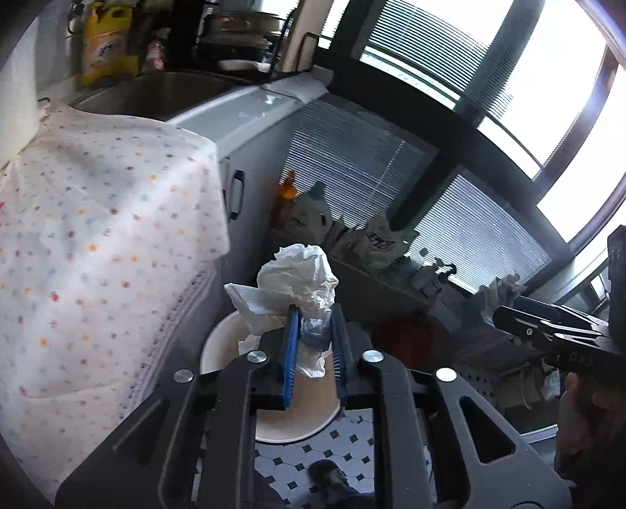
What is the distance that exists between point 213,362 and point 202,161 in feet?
1.04

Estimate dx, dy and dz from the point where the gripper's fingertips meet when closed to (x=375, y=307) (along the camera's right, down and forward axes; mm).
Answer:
(297, 231, 957)

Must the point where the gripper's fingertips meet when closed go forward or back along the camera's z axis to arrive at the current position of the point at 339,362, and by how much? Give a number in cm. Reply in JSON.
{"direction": "back", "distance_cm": 5.3}

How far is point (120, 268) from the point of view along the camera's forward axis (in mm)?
160

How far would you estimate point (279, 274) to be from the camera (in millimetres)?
123

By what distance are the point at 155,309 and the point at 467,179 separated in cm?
89.0

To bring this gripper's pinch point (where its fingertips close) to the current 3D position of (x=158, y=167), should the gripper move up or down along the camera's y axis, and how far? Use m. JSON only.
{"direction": "up", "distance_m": 0.118}

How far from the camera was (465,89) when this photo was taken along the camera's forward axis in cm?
48.6

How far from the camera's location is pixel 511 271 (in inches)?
33.05

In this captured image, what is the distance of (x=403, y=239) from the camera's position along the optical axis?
0.83 metres

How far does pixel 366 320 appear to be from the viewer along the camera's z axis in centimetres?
119.5

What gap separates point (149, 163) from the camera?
0.630ft

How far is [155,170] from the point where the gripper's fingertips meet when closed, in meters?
0.20

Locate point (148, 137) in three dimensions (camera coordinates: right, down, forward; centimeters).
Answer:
(-19.2, -13.3, 21.0)

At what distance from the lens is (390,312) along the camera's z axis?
108.2cm

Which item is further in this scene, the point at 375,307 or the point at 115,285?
the point at 375,307

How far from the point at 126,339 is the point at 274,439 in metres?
0.25

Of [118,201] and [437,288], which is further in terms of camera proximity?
[437,288]

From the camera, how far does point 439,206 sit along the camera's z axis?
78.0cm

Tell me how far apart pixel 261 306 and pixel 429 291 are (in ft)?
3.29

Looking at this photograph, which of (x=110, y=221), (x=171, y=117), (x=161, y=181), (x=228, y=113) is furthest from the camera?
(x=228, y=113)

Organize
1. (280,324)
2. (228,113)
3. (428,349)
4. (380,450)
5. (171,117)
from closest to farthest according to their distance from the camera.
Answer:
(380,450) → (280,324) → (171,117) → (228,113) → (428,349)

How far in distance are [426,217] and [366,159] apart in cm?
31.1

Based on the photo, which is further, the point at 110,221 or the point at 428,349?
the point at 428,349

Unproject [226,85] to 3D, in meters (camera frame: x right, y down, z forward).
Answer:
(-0.193, -0.371, 0.421)

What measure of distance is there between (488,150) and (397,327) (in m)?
0.84

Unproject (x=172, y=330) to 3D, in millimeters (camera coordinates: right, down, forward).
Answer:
(-237, 134, 341)
